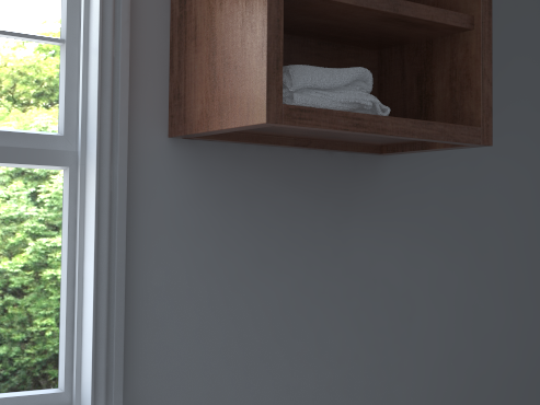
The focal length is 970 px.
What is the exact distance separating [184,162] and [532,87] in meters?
1.24

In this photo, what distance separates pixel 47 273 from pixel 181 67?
12.3 m

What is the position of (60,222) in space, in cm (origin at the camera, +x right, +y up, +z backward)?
(-304, -29, -1413)

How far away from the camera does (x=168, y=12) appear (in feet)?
6.96

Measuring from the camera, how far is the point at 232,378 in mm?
2199

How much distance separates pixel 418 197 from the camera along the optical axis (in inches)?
101

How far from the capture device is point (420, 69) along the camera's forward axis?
2.35 m

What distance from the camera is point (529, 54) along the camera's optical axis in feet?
9.42

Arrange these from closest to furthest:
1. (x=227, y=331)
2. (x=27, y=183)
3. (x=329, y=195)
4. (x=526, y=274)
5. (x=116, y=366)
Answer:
(x=116, y=366) → (x=227, y=331) → (x=329, y=195) → (x=526, y=274) → (x=27, y=183)

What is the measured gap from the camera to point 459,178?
2.67 meters

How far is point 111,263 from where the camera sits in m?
2.00

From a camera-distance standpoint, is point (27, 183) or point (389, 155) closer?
point (389, 155)

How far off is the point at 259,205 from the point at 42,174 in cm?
1240

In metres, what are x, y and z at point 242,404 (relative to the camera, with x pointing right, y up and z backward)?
(-0.06, -0.46, -2.21)

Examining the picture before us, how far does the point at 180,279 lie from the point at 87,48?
0.53 m

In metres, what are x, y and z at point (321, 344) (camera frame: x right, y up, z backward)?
(0.12, -0.34, -2.36)

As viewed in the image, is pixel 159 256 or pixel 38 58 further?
pixel 38 58

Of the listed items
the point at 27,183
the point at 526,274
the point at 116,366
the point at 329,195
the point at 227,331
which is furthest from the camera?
the point at 27,183

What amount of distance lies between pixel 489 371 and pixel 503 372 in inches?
2.4

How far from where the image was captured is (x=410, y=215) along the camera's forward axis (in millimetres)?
2551

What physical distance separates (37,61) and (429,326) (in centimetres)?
1289

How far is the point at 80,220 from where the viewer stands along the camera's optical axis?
201cm
